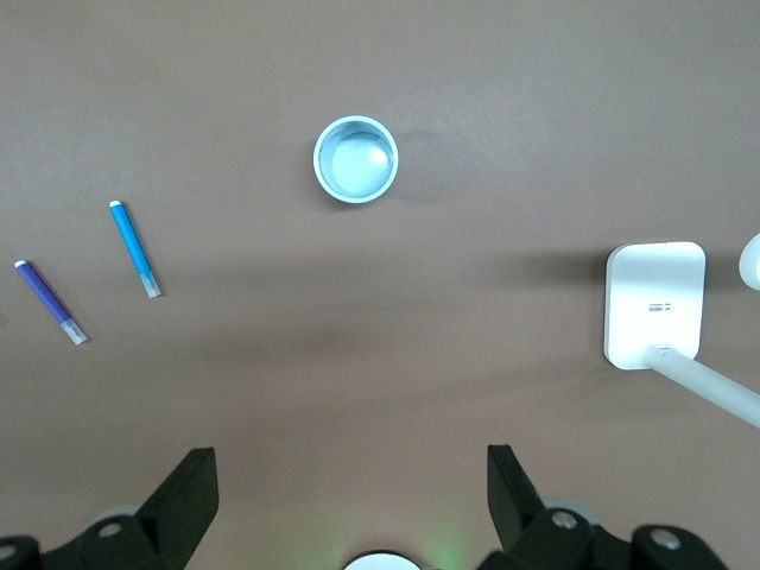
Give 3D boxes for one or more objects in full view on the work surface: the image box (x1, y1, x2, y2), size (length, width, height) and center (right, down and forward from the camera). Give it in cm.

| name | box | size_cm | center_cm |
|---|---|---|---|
| light blue cup | [314, 115, 398, 204] | [9.3, 8.9, 8.0] | [-2.5, -14.2, 53.8] |

